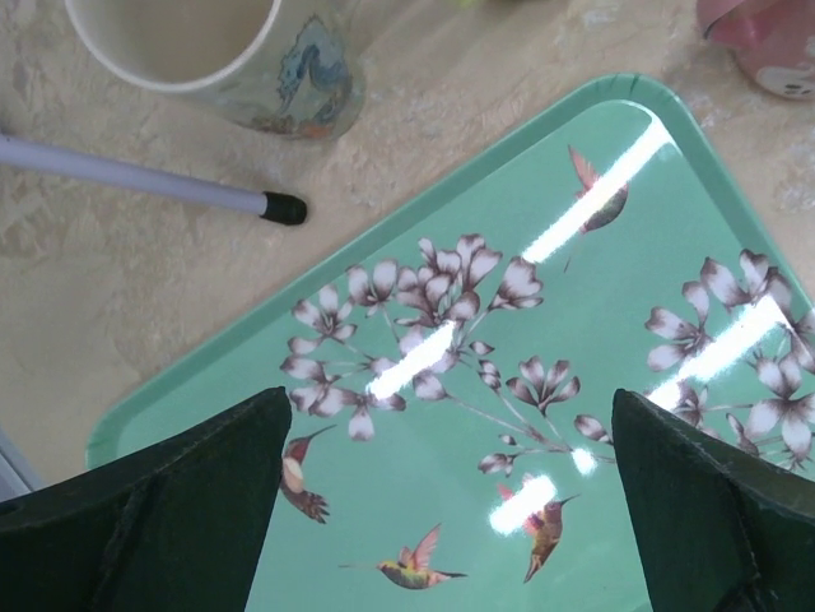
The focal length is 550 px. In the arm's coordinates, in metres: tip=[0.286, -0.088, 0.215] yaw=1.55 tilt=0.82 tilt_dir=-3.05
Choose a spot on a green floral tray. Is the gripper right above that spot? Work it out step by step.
Green floral tray: at (577, 274)
Where the gripper would land: (499, 339)
Gap right in the image ≈ 0.047 m
Gap up in the image ≈ 0.041 m
Image right, in the arm's axes = (cos(yaw), sin(yaw)) = (cos(1.55), sin(1.55)) = (0.021, 1.000)
Image up, in the arm's axes = (-sin(yaw), cos(yaw)) = (-1.000, 0.021)
Move = gap right * image right + gap up * image up = 0.047 * (0.021, 1.000) + 0.041 * (-1.000, 0.021) = (-0.040, 0.048) m
New position = tip + move = (0.286, -0.088) + (-0.040, 0.048) = (0.246, -0.040) m
Length of the move = sqrt((-0.040)^2 + 0.048^2) = 0.062 m
Lined up (within 0.02 m)? 0.062 >= 0.02, so no
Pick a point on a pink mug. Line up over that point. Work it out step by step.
Pink mug: at (806, 45)
Where the gripper would land: (499, 339)
Gap right in the image ≈ 0.151 m
Gap up in the image ≈ 0.150 m
Image right, in the arm's axes = (cos(yaw), sin(yaw)) = (cos(1.55), sin(1.55)) = (0.021, 1.000)
Image up, in the arm's axes = (-sin(yaw), cos(yaw)) = (-1.000, 0.021)
Move = gap right * image right + gap up * image up = 0.151 * (0.021, 1.000) + 0.150 * (-1.000, 0.021) = (-0.147, 0.154) m
New position = tip + move = (0.286, -0.088) + (-0.147, 0.154) = (0.139, 0.066) m
Length of the move = sqrt((-0.147)^2 + 0.154^2) = 0.213 m
Lined up already (within 0.02 m)? 0.213 >= 0.02, so no
